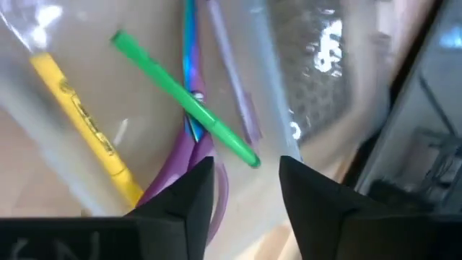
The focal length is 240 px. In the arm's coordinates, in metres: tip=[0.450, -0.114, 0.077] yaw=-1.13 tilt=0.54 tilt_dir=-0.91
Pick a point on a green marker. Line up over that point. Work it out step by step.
Green marker: at (180, 97)
Where the gripper would land: (196, 136)
Error right in the picture ≈ -0.011 m
Error up in the picture ≈ 0.028 m
Picture right, in the arm's axes = (cos(yaw), sin(yaw)) = (cos(-1.13), sin(-1.13)) = (0.427, -0.904)
Picture up, in the arm's axes = (-sin(yaw), cos(yaw)) = (0.904, 0.427)
Move = error right × picture right + error up × picture up = -0.011 × (0.427, -0.904) + 0.028 × (0.904, 0.427) = (0.021, 0.022) m
Target = tip + move = (0.450, -0.114) + (0.021, 0.022) = (0.471, -0.092) m
Distance to move = √(0.021² + 0.022²) = 0.030 m
Lined up already (within 0.02 m)? 0.030 ≥ 0.02, so no
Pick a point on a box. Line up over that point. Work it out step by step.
Box: at (103, 88)
Where the gripper would land: (196, 136)
Error right in the picture ≈ -0.054 m
Error up in the picture ≈ 0.035 m
Picture right, in the arm's axes = (cos(yaw), sin(yaw)) = (cos(-1.13), sin(-1.13)) = (0.427, -0.904)
Picture up, in the arm's axes = (-sin(yaw), cos(yaw)) = (0.904, 0.427)
Move = error right × picture right + error up × picture up = -0.054 × (0.427, -0.904) + 0.035 × (0.904, 0.427) = (0.009, 0.064) m
Target = tip + move = (0.450, -0.114) + (0.009, 0.064) = (0.459, -0.050) m
Distance to move = √(0.009² + 0.064²) = 0.065 m
Lined up already (within 0.02 m)? 0.065 ≥ 0.02, so no
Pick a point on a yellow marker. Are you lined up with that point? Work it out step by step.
Yellow marker: at (82, 123)
Where the gripper would land: (196, 136)
Error right in the picture ≈ -0.068 m
Error up in the picture ≈ 0.015 m
Picture right, in the arm's axes = (cos(yaw), sin(yaw)) = (cos(-1.13), sin(-1.13)) = (0.427, -0.904)
Picture up, in the arm's axes = (-sin(yaw), cos(yaw)) = (0.904, 0.427)
Move = error right × picture right + error up × picture up = -0.068 × (0.427, -0.904) + 0.015 × (0.904, 0.427) = (-0.015, 0.068) m
Target = tip + move = (0.450, -0.114) + (-0.015, 0.068) = (0.435, -0.046) m
Distance to move = √((-0.015)² + 0.068²) = 0.070 m
Lined up (within 0.02 m)? 0.070 ≥ 0.02, so no
